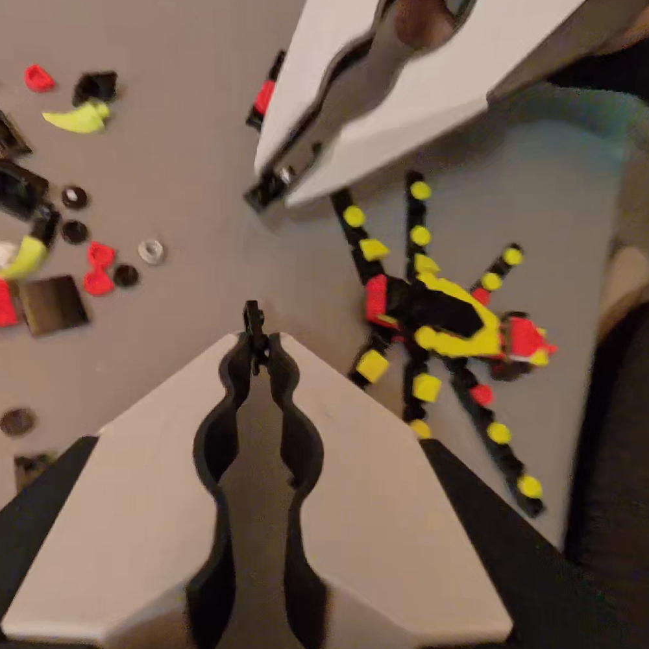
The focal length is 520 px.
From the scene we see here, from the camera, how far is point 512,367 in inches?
8.91

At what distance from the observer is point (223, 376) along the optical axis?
111 millimetres

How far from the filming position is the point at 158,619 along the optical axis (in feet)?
0.194

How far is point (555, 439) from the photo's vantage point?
24.8 cm

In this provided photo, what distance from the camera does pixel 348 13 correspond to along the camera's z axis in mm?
162

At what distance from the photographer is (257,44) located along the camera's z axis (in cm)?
24.1

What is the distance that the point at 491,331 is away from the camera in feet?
0.721

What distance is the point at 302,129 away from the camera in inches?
6.70

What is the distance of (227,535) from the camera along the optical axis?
0.072m
